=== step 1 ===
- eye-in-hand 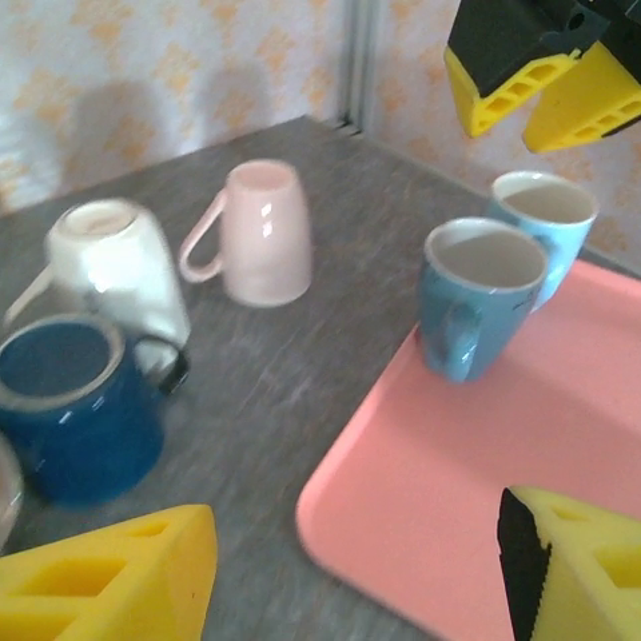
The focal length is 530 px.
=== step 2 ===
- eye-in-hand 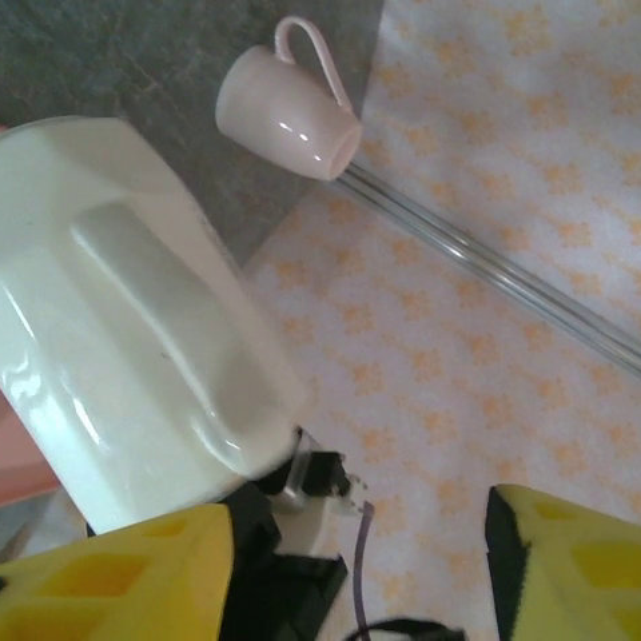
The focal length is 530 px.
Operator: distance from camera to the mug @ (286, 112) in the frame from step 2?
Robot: 40.5cm
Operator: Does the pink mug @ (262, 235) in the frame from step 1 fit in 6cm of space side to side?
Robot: no
